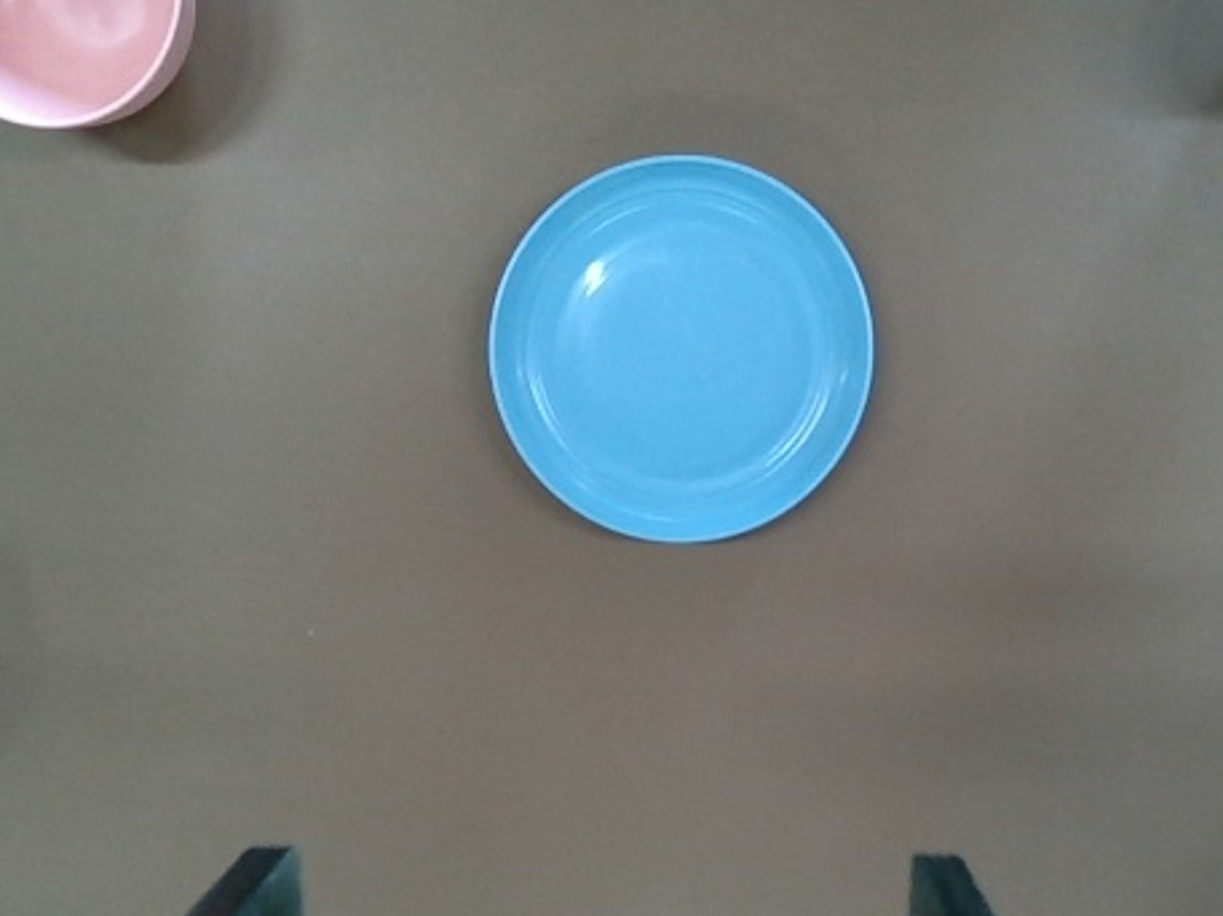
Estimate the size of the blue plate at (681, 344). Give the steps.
True size ≈ 20.2 cm
Edge pixels: (681, 156), (681, 542)
Apparent size = 542 - 156 = 386 px
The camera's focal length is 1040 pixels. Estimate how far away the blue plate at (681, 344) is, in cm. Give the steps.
Distance from the camera = focal length · true size / apparent size = 1040 · 20.2 / 386 = 54.4 cm
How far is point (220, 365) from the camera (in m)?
0.563
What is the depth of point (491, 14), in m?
0.533
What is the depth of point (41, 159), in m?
0.547
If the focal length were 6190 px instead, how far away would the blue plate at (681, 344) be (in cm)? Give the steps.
Distance from the camera = focal length · true size / apparent size = 6190 · 20.2 / 386 = 323.9 cm
